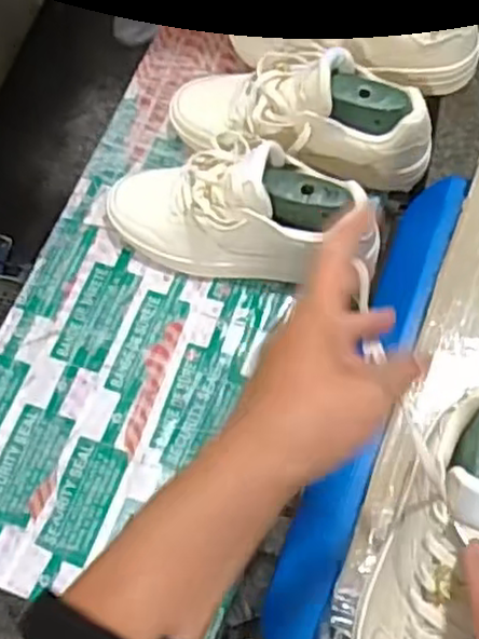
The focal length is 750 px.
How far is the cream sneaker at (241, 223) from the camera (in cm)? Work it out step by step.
Opposite edges: (111, 186), (363, 204)
Actual size across the line of sight ≈ 24.3 cm
Size in the image = √((363 − 111)² + (204 − 186)²) = 253 px
Depth = focal length × actual size / size in the image = 750 × 24.3 / 253 = 72.0 cm
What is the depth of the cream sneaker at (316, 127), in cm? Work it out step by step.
Opposite edges: (171, 96), (431, 155)
Actual size across the line of sight ≈ 26.3 cm
Size in the image = √((431 − 171)² + (155 − 96)²) = 267 px
Depth = focal length × actual size / size in the image = 750 × 26.3 / 267 = 73.9 cm
